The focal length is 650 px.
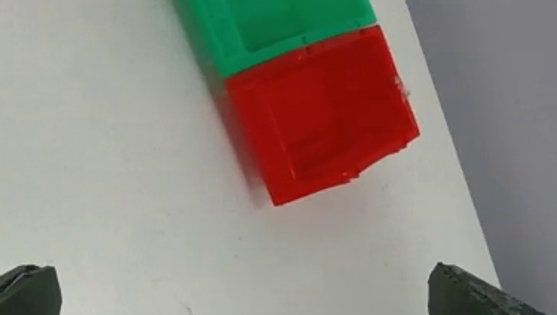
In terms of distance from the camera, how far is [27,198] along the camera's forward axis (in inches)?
17.04

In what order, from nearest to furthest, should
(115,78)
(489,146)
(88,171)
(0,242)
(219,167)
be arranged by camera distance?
1. (0,242)
2. (88,171)
3. (115,78)
4. (219,167)
5. (489,146)

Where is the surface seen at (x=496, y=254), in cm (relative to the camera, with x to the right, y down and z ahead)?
(30.2, 13.6, 90.5)

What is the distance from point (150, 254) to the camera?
19.30 inches

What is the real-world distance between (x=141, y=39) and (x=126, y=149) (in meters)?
0.099

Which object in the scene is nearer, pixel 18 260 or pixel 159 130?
pixel 18 260

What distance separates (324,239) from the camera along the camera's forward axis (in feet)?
2.077

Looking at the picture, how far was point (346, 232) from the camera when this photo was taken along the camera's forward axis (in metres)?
0.660

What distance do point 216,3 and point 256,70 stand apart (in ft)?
0.215

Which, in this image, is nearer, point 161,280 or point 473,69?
point 161,280

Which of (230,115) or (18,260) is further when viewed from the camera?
(230,115)

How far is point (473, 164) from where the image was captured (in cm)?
89.4

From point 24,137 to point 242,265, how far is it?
21.2 cm

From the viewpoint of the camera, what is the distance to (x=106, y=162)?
19.05 inches

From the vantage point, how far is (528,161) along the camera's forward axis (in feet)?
2.784

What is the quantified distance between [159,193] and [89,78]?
4.10 inches

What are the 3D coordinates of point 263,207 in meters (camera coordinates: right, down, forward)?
(-0.014, 0.046, 0.587)

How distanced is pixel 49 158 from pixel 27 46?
83 millimetres

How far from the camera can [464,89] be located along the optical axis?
2.882ft

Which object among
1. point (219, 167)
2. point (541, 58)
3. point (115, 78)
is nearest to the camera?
point (115, 78)

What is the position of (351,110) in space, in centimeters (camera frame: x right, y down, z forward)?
(7.4, -4.7, 67.9)

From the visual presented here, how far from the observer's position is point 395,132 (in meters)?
0.644

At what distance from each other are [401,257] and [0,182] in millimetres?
445
